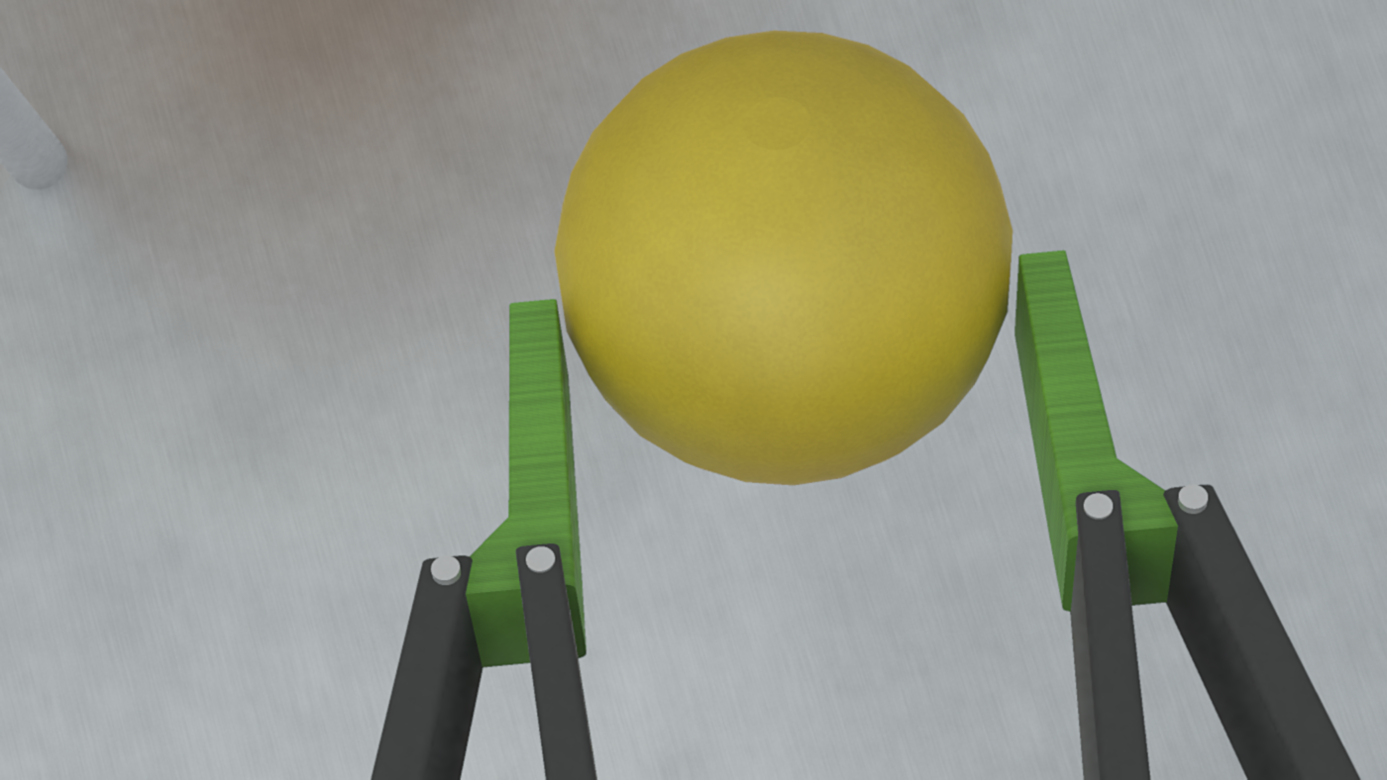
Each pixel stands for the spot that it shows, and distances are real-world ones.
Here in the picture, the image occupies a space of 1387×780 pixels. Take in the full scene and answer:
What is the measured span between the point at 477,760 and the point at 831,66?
0.921 meters

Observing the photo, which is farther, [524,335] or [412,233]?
[412,233]

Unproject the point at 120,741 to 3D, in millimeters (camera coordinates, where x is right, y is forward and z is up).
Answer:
(-264, 1388, -162)

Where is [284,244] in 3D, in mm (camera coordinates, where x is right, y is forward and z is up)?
(-195, 1436, 69)

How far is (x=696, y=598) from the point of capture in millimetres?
1395

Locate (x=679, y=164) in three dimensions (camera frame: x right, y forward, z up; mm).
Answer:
(-2, 487, 36)

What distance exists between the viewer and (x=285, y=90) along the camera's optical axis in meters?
1.452

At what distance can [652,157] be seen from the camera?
0.491 meters

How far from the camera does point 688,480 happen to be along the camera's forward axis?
4.615ft

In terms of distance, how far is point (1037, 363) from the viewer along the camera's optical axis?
0.494m

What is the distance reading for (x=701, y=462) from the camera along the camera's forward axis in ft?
1.665

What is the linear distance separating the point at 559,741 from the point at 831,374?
0.249 ft

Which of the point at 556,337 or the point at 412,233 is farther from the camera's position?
the point at 412,233

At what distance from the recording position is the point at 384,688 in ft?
4.560

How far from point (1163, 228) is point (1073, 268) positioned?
0.047m

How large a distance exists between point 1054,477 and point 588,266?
0.275ft

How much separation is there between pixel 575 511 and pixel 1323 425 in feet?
3.141

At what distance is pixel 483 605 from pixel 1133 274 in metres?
0.979

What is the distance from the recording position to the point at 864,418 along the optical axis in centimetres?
49.2

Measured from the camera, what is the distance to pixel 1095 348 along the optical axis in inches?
55.69

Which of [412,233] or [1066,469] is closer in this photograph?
[1066,469]
